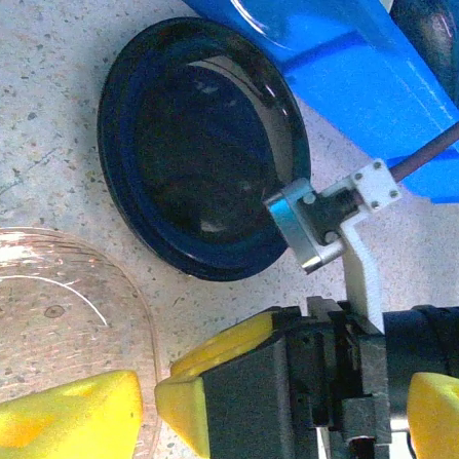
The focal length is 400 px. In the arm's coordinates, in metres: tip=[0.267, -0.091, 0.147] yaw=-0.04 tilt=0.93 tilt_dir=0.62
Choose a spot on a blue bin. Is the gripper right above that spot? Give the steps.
Blue bin: at (381, 92)
Spot straight below the gripper: (66, 326)
Offset right in the image: about 0.173 m
Offset up in the image: about 0.144 m
Image right, in the arm's axes = (cos(yaw), sin(yaw)) = (cos(-0.04), sin(-0.04)) = (0.999, -0.040)
Image up, in the arm's axes = (-sin(yaw), cos(yaw)) = (0.040, 0.999)
Move = offset right * image right + offset up * image up = 0.173 * (0.999, -0.040) + 0.144 * (0.040, 0.999) = (0.179, 0.137) m
Goal = tip + move = (0.267, -0.091) + (0.179, 0.137) = (0.446, 0.046) m
Distance to move = sqrt(0.179^2 + 0.137^2) = 0.225 m
Lined up (within 0.02 m)? 0.225 >= 0.02, so no
